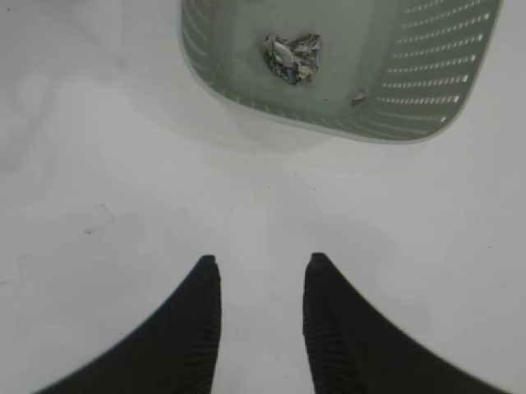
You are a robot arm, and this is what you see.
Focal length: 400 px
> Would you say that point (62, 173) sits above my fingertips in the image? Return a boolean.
True
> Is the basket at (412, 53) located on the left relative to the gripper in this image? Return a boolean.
False
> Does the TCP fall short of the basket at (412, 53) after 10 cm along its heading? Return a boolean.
True
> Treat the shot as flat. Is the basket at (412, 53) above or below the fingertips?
Above
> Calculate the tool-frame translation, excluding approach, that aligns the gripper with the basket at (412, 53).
10.2 cm to the right; 4.0 cm up
